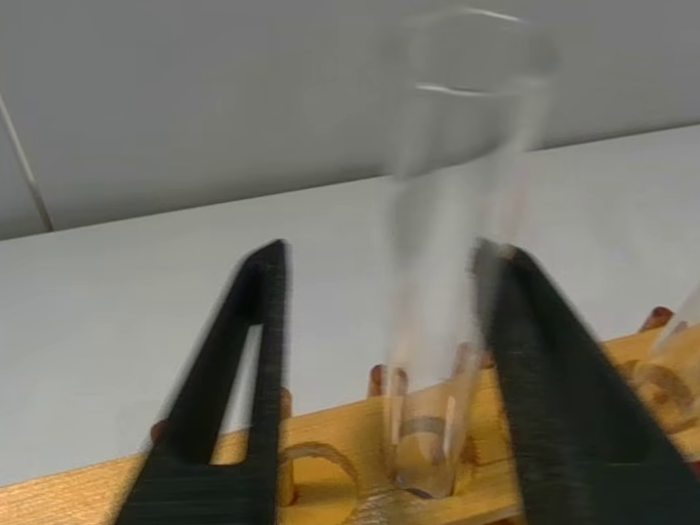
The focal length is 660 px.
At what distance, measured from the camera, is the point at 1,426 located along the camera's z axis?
25.0cm

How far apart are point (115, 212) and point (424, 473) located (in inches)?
9.83

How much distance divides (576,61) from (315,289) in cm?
18.3

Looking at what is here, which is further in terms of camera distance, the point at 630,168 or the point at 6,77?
the point at 630,168

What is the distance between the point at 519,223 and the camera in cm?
33.9

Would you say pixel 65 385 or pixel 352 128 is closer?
pixel 65 385

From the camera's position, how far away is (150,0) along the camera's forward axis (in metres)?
0.270

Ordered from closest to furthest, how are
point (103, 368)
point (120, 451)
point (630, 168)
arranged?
point (120, 451), point (103, 368), point (630, 168)

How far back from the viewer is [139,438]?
24.9 cm

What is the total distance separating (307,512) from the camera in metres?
0.144

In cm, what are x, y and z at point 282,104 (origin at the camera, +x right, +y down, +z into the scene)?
(-3.3, -7.6, 32.0)

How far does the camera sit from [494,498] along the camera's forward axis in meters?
0.147

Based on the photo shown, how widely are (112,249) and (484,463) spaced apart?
227 millimetres

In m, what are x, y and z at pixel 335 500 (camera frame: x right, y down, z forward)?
(-0.003, 0.053, 0.146)

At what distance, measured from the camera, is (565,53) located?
1.126 ft

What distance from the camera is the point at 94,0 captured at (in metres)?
0.264

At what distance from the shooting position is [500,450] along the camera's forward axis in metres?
0.154

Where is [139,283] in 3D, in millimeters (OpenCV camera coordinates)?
(-98, 10, 303)

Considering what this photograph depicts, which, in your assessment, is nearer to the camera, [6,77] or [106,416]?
[106,416]

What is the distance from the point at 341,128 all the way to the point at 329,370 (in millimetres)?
131

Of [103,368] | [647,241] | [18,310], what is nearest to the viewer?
[103,368]

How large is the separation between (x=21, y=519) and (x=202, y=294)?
6.57 inches
